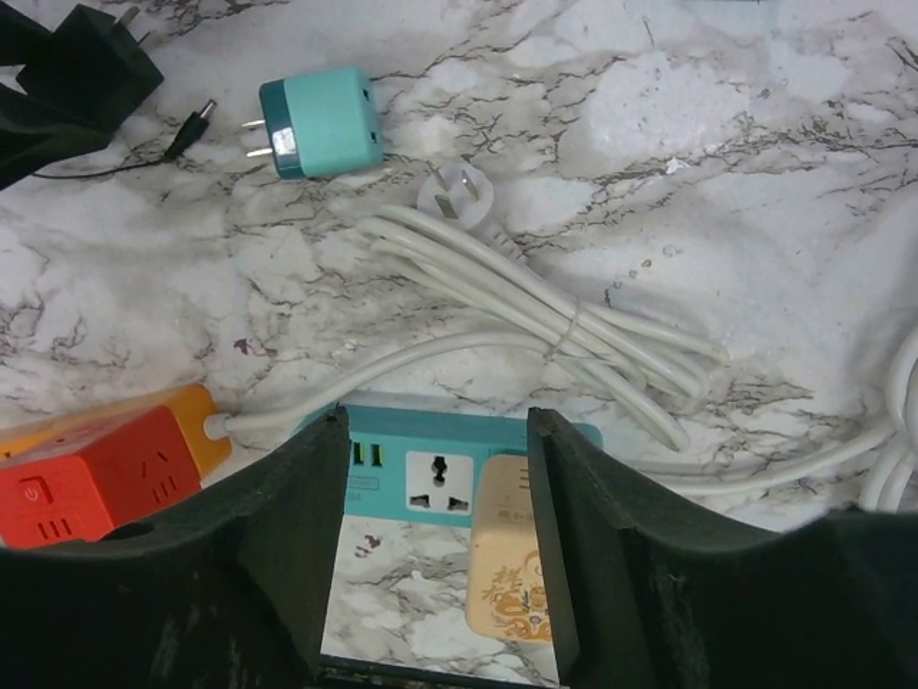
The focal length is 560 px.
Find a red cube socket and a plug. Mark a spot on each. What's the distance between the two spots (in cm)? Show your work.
Red cube socket: at (109, 472), depth: about 24.3 cm
Plug: at (320, 121), depth: about 24.0 cm
Offset in the image plane: about 17.8 cm
Depth offset = 24.3 - 24.0 = 0.3 cm
Distance = sqrt(offset in the image plane^2 + depth offset^2) = sqrt(17.8^2 + 0.3^2) = 17.8 cm
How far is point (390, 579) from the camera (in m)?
0.340
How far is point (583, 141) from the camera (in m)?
0.253
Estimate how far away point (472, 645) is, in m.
0.347
